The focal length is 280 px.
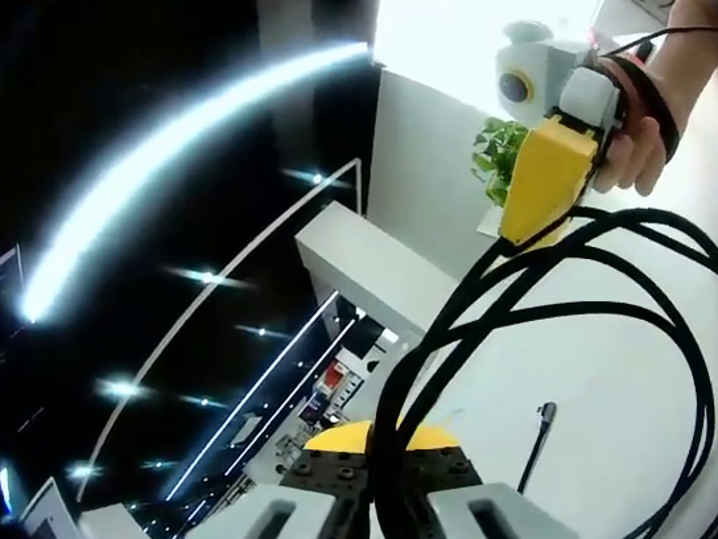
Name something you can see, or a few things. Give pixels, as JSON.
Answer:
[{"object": "cable", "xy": [572, 280]}]

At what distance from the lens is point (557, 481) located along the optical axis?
0.348 ft

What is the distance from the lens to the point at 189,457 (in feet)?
12.05

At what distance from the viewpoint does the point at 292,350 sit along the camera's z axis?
508.2 centimetres

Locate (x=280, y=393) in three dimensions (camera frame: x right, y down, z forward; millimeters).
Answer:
(-1639, 2466, 5118)

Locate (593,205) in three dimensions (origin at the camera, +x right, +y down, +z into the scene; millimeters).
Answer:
(389, -116, 337)

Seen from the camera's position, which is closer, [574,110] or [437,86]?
[574,110]

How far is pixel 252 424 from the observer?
15.798 ft

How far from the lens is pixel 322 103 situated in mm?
2489

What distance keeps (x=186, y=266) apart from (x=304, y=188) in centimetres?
157.7

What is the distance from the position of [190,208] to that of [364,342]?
281.1 centimetres

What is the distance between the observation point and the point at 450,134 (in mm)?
2492

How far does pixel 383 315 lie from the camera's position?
3116 mm

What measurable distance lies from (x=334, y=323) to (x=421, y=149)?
3.65m

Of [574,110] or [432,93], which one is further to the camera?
[432,93]

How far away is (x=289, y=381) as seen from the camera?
5206mm

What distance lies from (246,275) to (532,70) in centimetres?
351.9

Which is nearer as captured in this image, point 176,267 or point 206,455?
point 176,267
